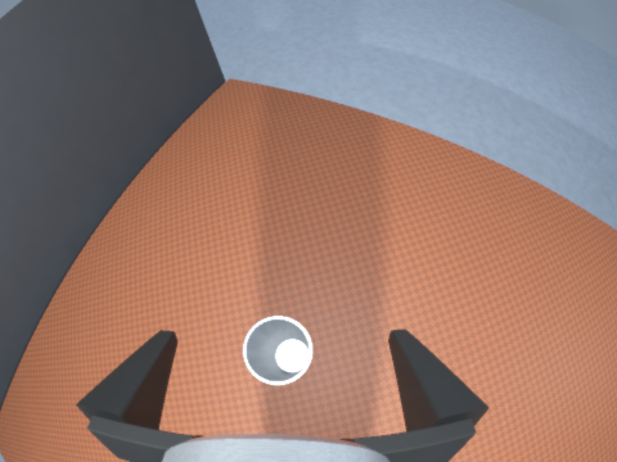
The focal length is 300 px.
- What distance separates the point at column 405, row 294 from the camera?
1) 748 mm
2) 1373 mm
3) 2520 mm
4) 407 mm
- 4) 407 mm
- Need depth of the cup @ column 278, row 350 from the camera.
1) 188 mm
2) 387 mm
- 2) 387 mm
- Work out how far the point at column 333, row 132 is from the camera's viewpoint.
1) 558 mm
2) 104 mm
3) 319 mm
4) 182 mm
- 1) 558 mm
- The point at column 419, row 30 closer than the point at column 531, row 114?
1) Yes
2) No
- 2) No
